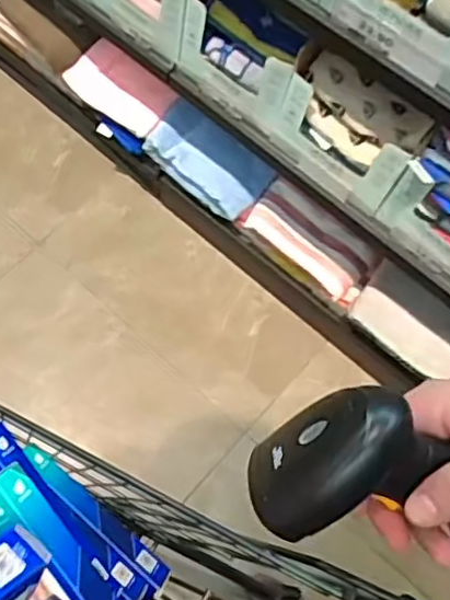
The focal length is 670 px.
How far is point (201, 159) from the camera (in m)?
1.22
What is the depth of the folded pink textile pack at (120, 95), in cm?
127.6
